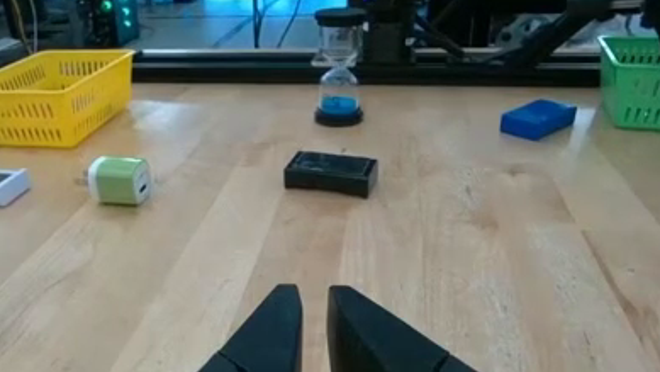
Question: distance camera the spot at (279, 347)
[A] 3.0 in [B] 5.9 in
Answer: A

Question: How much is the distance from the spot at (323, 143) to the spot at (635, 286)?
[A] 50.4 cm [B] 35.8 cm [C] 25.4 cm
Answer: C

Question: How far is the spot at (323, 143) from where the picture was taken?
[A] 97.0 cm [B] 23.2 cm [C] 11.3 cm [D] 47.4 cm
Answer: D

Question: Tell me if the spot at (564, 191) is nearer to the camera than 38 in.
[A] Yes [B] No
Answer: A

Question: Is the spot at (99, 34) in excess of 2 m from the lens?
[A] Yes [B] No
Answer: A

